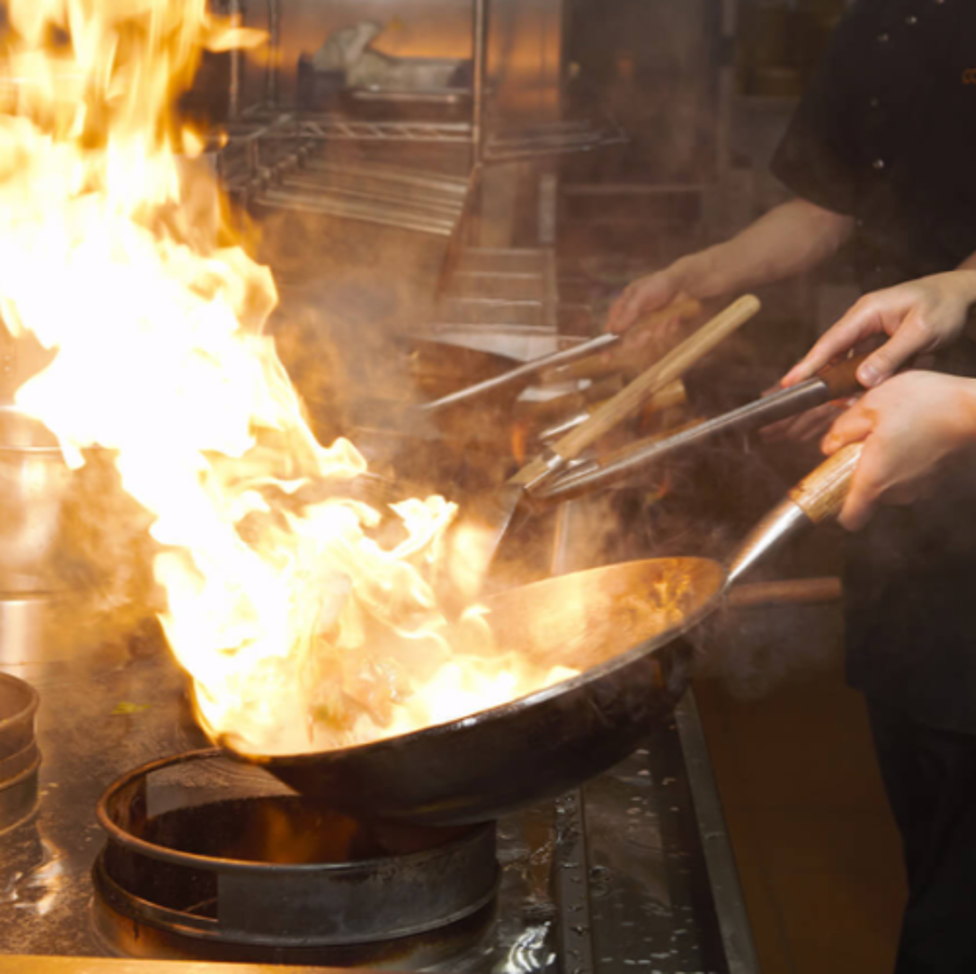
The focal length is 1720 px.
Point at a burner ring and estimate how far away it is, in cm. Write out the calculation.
Position in the image: (282, 871)
Edge pixels: (102, 852), (492, 894)
Size in pixels = sqrt((492 - 102)**2 + (894 - 852)**2) = 392 px
Physical size ~ 26.9 cm
Depth = focal length * physical size / size in pixels = 1720 * 26.9 / 392 = 118.0 cm
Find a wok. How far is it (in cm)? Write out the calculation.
Position in the image: (574, 709)
Edge pixels: (352, 814), (855, 463)
Size in pixels = sqrt((855 - 352)**2 + (814 - 463)**2) = 613 px
Physical size ~ 41.6 cm
Depth = focal length * physical size / size in pixels = 1720 * 41.6 / 613 = 116.7 cm
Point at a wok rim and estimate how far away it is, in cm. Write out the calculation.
Position in the image: (520, 701)
Edge pixels: (239, 760), (727, 584)
Size in pixels = sqrt((727 - 239)**2 + (760 - 584)**2) = 519 px
Physical size ~ 34.6 cm
Depth = focal length * physical size / size in pixels = 1720 * 34.6 / 519 = 114.7 cm
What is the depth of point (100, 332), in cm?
170.1
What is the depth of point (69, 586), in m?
1.61
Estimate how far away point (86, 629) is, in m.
1.64
